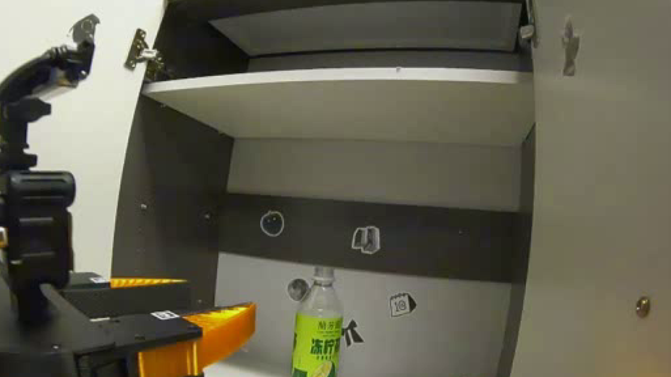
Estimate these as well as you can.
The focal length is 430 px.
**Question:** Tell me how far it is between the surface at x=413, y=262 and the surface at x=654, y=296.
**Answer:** 0.497 meters

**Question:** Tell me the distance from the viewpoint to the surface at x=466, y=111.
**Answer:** 0.465 meters

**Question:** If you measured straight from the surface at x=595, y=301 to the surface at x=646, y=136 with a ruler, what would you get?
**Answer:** 0.087 meters

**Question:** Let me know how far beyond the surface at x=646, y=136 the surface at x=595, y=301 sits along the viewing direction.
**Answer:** 0.036 meters

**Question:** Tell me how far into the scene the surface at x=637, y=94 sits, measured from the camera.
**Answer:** 0.127 meters

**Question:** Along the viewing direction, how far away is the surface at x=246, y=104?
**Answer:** 0.517 meters

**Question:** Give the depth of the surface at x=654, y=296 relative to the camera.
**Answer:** 0.102 meters

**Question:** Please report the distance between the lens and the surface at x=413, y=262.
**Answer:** 0.592 meters

